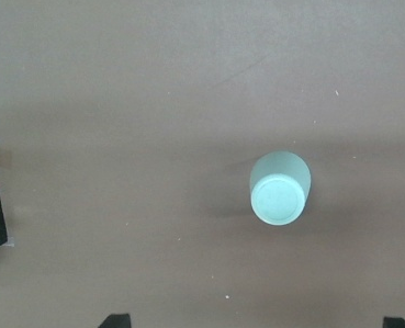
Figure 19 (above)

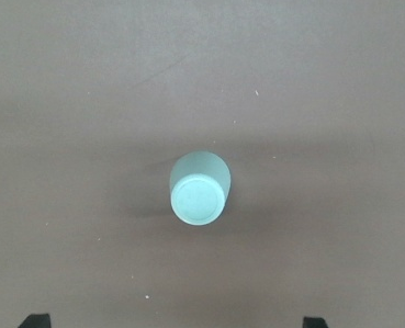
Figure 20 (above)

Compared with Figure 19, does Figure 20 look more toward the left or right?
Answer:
right
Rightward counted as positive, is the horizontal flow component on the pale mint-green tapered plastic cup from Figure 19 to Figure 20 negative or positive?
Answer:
negative
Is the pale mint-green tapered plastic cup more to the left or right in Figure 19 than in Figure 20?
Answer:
right
